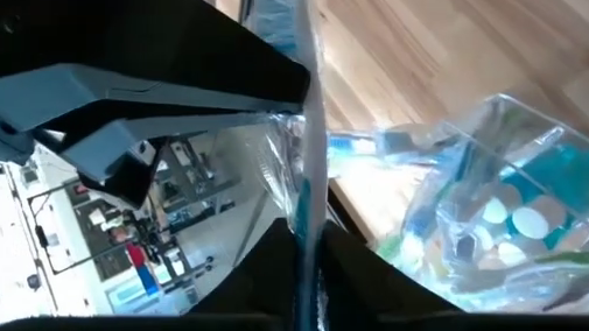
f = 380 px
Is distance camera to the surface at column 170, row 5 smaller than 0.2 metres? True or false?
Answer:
True.
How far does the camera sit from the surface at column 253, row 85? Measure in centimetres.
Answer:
9.9 centimetres.
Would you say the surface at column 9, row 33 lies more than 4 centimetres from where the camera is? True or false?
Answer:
True.
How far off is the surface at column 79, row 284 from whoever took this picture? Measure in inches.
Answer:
120.9 inches.
